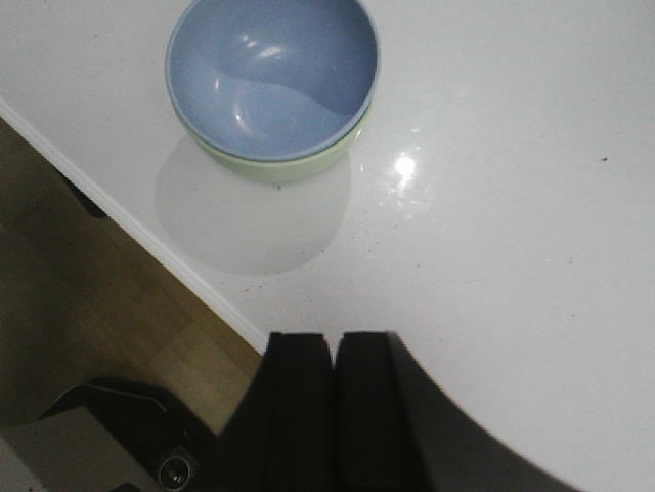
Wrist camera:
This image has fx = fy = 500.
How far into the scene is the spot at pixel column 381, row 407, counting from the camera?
around 88 mm

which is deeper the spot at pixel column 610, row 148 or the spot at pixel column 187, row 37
the spot at pixel column 610, row 148

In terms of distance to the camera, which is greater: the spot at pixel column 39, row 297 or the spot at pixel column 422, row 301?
the spot at pixel column 39, row 297

